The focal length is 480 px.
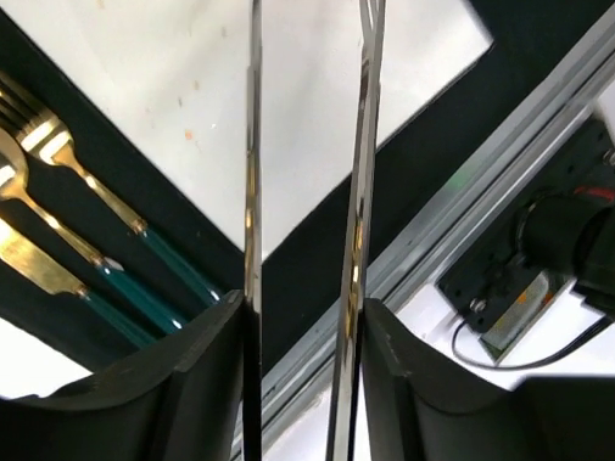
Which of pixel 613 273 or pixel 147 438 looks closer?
pixel 147 438

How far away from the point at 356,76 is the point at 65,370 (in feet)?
0.824

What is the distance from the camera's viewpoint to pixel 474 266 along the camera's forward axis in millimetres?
378

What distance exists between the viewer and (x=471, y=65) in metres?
0.323

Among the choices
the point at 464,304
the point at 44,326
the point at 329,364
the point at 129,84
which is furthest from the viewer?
the point at 464,304

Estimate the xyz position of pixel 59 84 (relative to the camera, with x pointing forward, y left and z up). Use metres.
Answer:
(0.243, 0.124, 0.073)

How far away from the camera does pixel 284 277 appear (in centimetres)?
31.7

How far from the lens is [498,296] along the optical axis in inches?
15.58

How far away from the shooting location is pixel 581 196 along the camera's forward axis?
39.6 cm

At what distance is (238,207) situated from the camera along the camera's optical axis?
0.286 metres

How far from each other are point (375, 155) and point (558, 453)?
29.5cm

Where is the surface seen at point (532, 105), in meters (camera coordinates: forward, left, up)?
(0.360, -0.171, 0.095)

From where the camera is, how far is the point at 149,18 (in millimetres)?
249

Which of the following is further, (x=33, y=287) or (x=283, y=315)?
(x=283, y=315)

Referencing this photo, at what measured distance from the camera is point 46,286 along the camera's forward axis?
0.267 m

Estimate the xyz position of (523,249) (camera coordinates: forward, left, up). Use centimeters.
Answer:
(38.3, -17.6, -1.6)

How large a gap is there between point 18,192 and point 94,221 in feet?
0.127

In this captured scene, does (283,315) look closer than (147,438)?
No

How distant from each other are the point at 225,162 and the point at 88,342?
135 mm

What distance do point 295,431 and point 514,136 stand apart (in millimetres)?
280

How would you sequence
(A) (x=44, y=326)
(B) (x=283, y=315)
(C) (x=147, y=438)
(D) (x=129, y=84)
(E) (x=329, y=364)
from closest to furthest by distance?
(C) (x=147, y=438) < (D) (x=129, y=84) < (A) (x=44, y=326) < (B) (x=283, y=315) < (E) (x=329, y=364)

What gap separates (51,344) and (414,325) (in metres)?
0.253

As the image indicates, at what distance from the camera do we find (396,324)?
11.4 cm
